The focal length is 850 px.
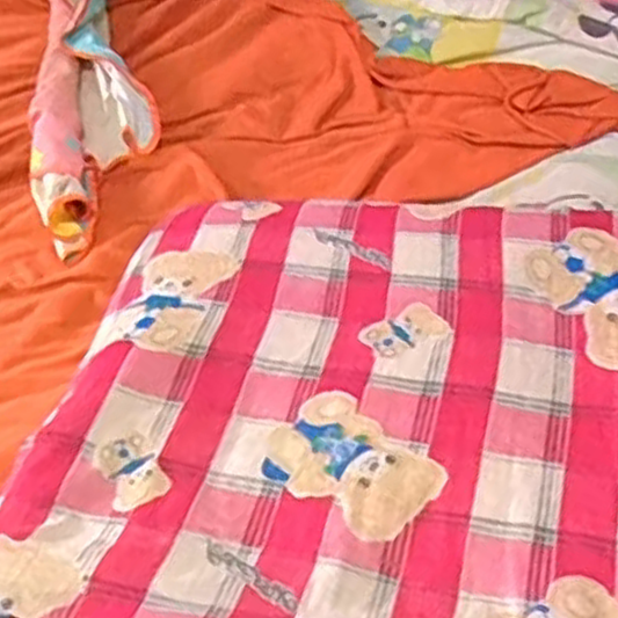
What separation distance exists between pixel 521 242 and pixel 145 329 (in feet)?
0.994

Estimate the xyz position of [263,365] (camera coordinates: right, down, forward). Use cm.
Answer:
(-3.3, 4.2, 63.2)

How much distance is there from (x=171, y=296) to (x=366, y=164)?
0.340 m

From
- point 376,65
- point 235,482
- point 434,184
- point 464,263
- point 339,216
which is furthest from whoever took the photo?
point 376,65

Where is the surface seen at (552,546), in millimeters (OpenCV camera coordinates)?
(148, 144, 515)

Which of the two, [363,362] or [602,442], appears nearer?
[602,442]

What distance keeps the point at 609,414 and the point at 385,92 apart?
0.572 m

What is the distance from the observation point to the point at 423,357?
0.617 m

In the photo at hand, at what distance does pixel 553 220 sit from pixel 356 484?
28.1 cm

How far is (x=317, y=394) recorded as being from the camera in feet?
2.002

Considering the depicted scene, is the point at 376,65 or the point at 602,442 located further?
the point at 376,65

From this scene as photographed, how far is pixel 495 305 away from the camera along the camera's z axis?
642 millimetres

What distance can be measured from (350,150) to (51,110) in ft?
1.175

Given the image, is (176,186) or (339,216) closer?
(339,216)

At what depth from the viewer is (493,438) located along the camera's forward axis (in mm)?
571

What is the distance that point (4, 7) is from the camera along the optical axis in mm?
1212

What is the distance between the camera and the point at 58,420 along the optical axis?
23.70 inches

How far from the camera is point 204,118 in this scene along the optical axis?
40.40 inches

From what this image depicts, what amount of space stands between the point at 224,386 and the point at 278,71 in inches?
22.13

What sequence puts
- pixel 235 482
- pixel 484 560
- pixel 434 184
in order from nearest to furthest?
pixel 484 560
pixel 235 482
pixel 434 184

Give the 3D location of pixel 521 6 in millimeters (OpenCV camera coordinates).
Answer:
(262, -375, 1035)

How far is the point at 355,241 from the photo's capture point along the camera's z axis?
70.9 cm

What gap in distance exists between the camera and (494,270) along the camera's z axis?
0.661m
